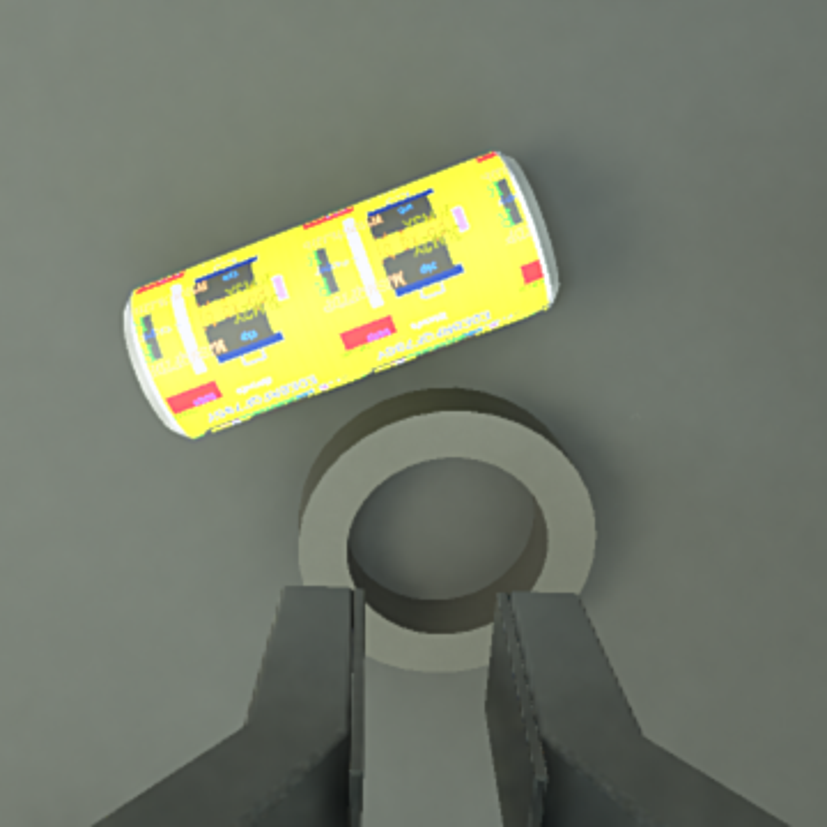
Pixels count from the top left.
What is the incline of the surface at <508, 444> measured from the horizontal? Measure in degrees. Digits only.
0
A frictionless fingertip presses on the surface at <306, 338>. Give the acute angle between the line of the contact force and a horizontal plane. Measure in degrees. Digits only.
87
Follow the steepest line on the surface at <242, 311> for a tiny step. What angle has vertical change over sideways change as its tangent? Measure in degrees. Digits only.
30
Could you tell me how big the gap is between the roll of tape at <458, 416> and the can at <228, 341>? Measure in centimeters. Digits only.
2.3
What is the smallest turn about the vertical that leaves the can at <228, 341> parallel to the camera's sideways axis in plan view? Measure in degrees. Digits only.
19
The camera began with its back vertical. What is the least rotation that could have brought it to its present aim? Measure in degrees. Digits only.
67
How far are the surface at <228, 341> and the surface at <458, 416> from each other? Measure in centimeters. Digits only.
9.0
